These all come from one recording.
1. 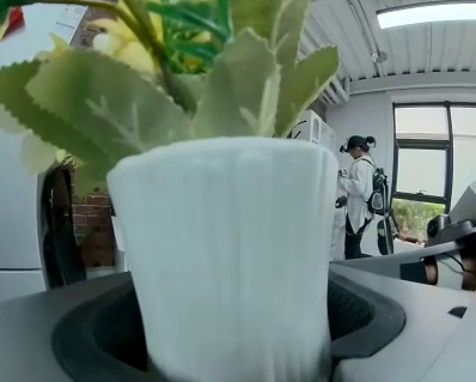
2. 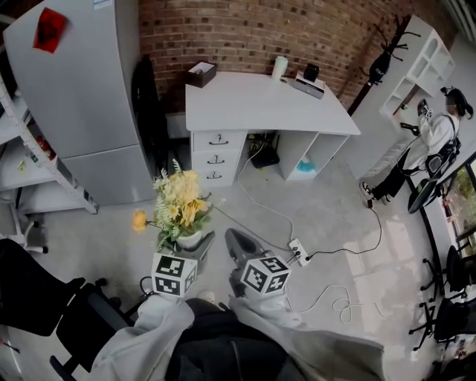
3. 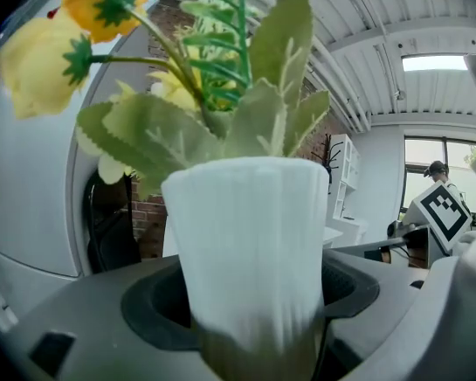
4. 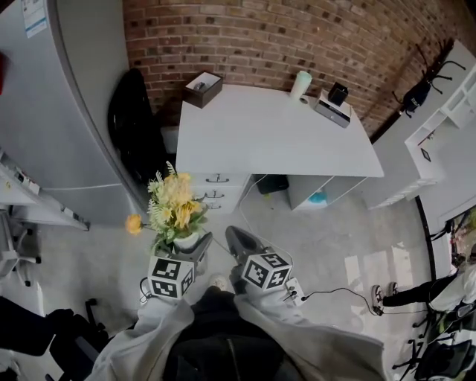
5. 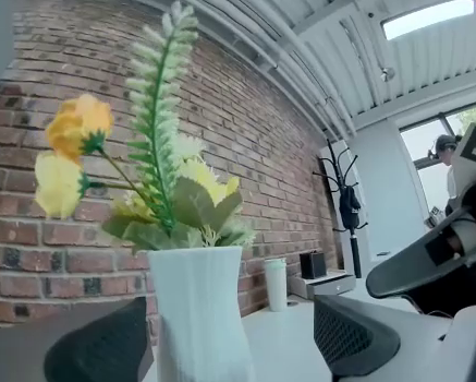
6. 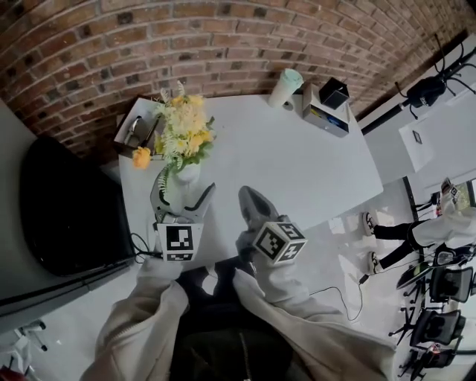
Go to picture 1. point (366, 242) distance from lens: 250 centimeters.
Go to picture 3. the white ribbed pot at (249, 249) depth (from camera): 5 centimeters.
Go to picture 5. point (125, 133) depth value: 44 centimeters.
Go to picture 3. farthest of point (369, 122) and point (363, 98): Point (369, 122).
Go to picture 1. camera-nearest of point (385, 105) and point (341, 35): Point (341, 35).
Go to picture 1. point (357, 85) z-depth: 249 centimeters.
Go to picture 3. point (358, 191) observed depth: 194 centimeters.
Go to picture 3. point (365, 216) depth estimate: 179 centimeters.
